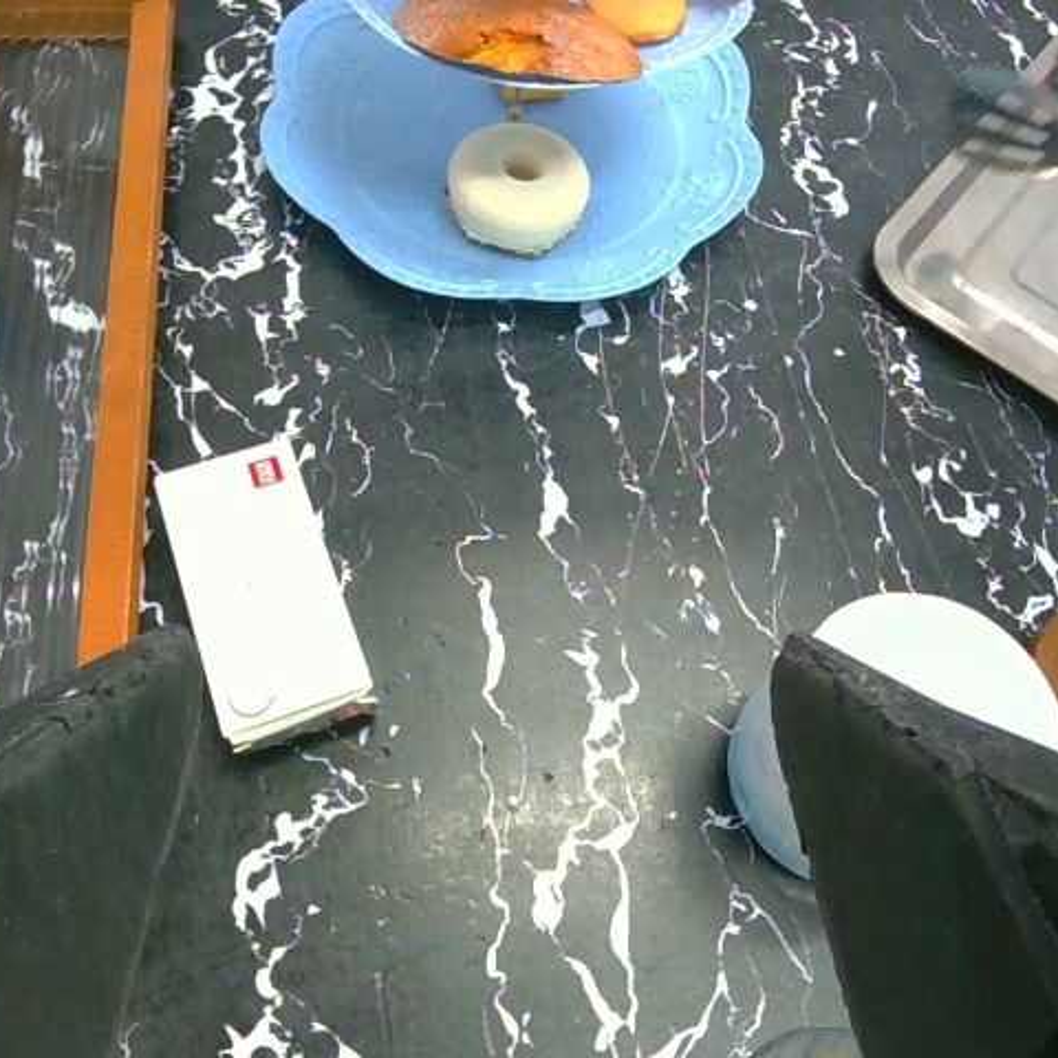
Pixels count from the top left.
The small white box at (272, 627) and the white donut at (519, 181) are 9.6 inches apart.
The white donut at (519, 181) is approximately 2.6 inches in width.
Between the small white box at (272, 627) and the white donut at (519, 181), the more distant from the lens is the white donut.
The real width of the small white box at (272, 627) is roughly 2.1 inches.
